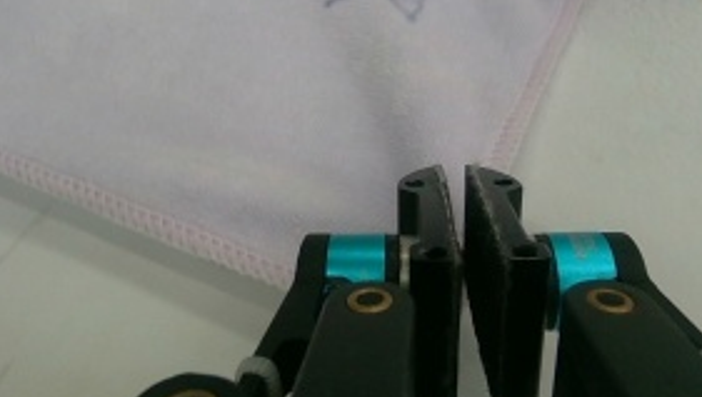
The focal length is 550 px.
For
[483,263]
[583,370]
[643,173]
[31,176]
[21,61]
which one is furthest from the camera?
[21,61]

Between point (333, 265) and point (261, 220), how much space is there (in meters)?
0.03

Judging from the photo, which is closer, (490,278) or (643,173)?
(490,278)

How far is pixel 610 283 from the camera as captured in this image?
0.07 meters

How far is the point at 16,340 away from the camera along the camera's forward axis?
0.12m

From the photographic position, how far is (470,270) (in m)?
0.09

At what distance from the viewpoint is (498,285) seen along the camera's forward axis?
0.08 m

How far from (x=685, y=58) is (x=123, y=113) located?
0.15 meters

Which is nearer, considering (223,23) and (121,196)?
(121,196)

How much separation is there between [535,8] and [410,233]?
89 mm

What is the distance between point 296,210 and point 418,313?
0.04 meters

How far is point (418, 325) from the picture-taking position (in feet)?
0.26

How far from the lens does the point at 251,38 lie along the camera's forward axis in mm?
152

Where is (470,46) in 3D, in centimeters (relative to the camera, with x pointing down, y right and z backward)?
(-4.2, 3.3, -14.5)

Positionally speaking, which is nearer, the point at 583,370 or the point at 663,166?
the point at 583,370

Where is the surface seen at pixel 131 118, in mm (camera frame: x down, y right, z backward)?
(-20, -54, -140)

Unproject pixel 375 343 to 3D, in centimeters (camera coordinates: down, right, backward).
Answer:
(1.7, 0.3, -6.2)

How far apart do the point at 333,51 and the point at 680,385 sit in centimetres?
11.3

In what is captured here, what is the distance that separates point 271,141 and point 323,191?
0.02 metres

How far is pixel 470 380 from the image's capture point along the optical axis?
0.296ft

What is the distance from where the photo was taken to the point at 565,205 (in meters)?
0.12

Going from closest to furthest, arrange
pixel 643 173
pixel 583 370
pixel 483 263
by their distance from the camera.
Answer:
pixel 583 370 → pixel 483 263 → pixel 643 173

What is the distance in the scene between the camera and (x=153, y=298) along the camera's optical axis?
4.87 inches
